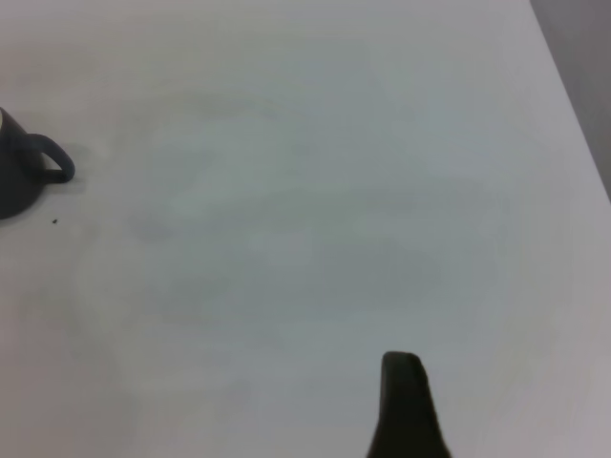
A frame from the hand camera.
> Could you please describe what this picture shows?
A mostly empty, pale tabletop with a dark, cup-like object with a handle partly in view at the left edge, and a black gripper finger at the bottom.
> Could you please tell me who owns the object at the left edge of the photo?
I'm sorry, but I can't tell who owns it from the photo.
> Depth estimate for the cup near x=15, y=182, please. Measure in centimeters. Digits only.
53.1
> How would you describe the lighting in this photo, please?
Soft and fairly even, slightly dull.
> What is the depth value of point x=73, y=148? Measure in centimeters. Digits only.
58.6
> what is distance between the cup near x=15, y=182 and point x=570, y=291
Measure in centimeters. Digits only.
50.5
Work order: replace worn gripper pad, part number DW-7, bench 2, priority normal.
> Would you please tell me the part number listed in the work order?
The part number listed is DW-7.
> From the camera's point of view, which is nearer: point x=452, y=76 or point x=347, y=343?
point x=347, y=343
